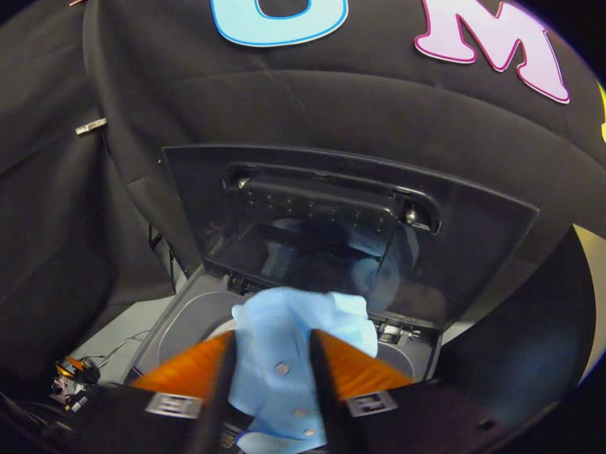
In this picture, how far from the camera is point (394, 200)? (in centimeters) 18.1 centimeters
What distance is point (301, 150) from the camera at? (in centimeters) 18.4 centimeters
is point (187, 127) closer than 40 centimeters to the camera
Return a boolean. false
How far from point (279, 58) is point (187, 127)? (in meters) 0.312 meters
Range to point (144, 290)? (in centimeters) 100.8 centimeters
